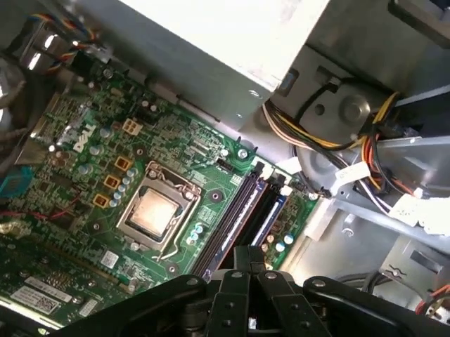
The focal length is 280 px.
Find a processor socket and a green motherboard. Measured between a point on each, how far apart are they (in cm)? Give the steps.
Processor socket: at (163, 203), depth ≈ 23.4 cm
Green motherboard: at (116, 147), depth ≈ 23.5 cm
Offset across the image ≈ 6.3 cm
Depth offset = 23.5 - 23.4 = 0.1 cm
Distance = sqrt(offset across the image^2 + depth offset^2) = sqrt(6.3^2 + 0.1^2) = 6.3 cm
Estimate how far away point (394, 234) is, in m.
0.27
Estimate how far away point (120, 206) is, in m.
0.24
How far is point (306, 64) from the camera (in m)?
0.25
